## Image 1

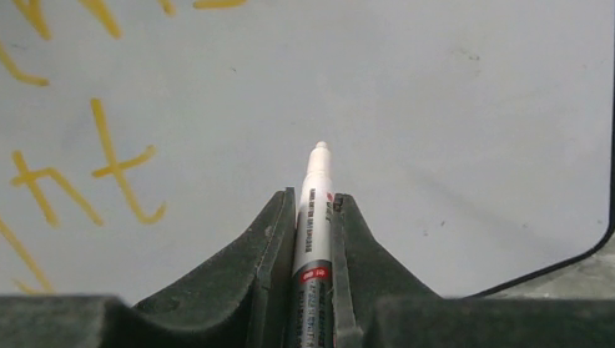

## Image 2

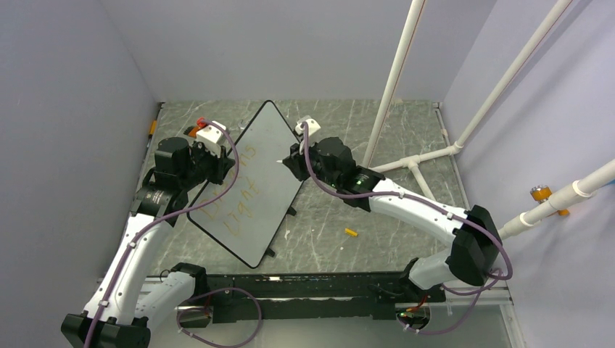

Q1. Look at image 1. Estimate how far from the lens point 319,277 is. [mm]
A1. Roughly 116 millimeters.

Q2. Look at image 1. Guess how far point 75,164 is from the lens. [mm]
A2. Roughly 237 millimeters.

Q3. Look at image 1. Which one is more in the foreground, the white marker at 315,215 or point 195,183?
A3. The white marker at 315,215.

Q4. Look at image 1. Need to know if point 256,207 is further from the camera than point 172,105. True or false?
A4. True.

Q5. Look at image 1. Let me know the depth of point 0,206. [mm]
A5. Roughly 243 millimeters.

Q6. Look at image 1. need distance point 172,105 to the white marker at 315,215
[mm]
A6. Roughly 111 millimeters.

